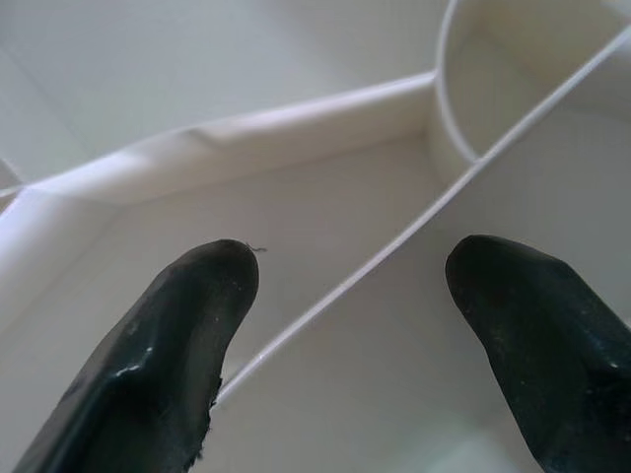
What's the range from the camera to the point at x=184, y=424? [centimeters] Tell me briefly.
Along the camera's viewing axis, the point at x=184, y=424 is 6.6 centimeters out.
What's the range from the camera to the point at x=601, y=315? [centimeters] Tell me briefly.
Along the camera's viewing axis, the point at x=601, y=315 is 6.2 centimeters out.
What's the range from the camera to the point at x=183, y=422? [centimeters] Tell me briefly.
Along the camera's viewing axis, the point at x=183, y=422 is 6.5 centimeters out.
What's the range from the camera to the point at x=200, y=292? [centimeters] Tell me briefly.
Along the camera's viewing axis, the point at x=200, y=292 is 7.3 centimeters out.
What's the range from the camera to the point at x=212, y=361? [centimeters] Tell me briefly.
Along the camera's viewing axis, the point at x=212, y=361 is 7.7 centimeters out.
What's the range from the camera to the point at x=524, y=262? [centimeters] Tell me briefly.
Along the camera's viewing axis, the point at x=524, y=262 is 7.5 centimeters out.
